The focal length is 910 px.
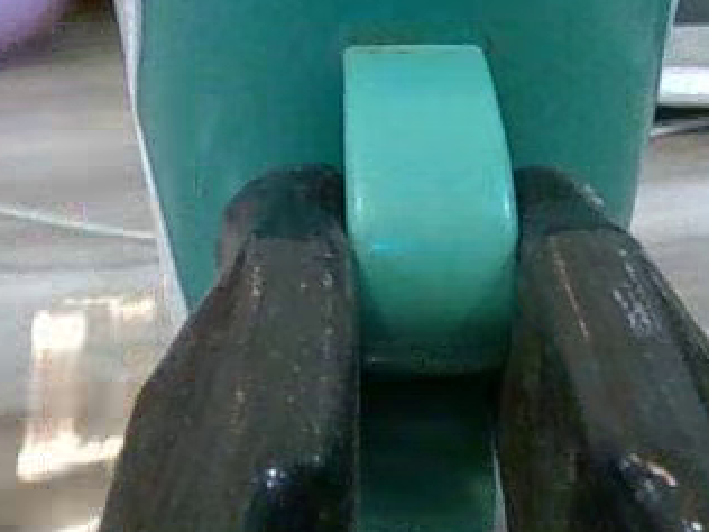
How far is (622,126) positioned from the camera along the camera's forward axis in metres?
0.118

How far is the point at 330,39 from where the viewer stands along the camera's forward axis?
9.2 cm

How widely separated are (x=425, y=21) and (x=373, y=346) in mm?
35

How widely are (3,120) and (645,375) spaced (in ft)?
1.380

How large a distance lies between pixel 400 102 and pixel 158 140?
47 mm

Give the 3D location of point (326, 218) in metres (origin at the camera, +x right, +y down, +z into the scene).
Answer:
(-0.002, -0.004, 0.079)

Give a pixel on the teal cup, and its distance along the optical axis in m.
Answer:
[407,43], 0.092 m

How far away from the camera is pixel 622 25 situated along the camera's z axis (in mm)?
104

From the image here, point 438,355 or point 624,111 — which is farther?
point 624,111

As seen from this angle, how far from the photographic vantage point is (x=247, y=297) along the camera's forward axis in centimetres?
7.0

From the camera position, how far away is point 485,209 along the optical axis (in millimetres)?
77

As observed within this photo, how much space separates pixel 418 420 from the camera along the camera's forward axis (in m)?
0.084

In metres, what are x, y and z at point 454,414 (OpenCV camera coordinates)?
(0.009, 0.013, 0.084)

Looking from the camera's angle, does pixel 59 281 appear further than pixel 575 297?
Yes

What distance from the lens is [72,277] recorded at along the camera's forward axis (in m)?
0.301

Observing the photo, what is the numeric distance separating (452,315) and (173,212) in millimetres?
63

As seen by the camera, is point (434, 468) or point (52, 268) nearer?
point (434, 468)

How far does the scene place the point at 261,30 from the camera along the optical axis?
0.094 m
